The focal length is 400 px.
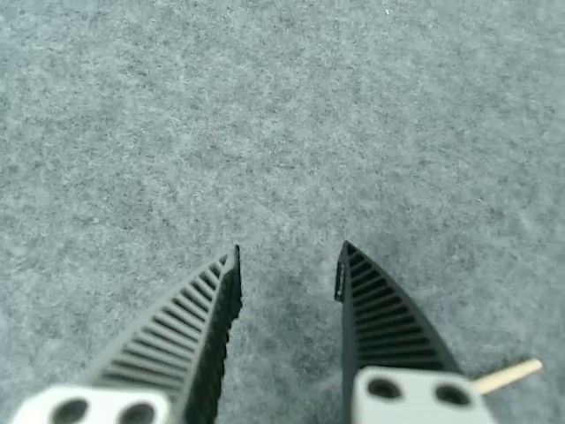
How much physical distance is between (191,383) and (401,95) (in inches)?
6.92

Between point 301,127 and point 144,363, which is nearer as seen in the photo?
point 144,363

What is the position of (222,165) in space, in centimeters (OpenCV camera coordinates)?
(-2.3, -1.9, 18.0)

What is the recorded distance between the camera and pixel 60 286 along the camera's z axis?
0.157m

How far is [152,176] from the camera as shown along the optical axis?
0.575 ft

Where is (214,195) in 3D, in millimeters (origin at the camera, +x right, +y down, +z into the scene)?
(-26, -5, 175)

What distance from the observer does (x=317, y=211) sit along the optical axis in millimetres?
178

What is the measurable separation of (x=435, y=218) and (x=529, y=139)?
72 millimetres

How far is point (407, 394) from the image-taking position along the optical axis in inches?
2.84

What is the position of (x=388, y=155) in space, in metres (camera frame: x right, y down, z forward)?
(0.055, -0.025, 0.192)

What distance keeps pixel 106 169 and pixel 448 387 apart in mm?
153

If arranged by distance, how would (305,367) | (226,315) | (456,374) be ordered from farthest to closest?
(305,367)
(226,315)
(456,374)

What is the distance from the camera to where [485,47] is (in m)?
0.222

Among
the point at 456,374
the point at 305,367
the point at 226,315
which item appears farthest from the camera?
the point at 305,367

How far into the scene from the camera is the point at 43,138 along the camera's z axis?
17.7 centimetres

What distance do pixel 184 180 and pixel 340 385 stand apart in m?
0.105

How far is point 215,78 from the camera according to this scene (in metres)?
0.196

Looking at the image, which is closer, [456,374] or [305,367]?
[456,374]

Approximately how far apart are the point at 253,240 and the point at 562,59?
206mm

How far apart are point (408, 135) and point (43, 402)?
18.0 cm

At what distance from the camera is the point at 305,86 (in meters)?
0.200

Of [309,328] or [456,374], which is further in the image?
[309,328]

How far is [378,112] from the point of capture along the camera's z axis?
0.658 ft
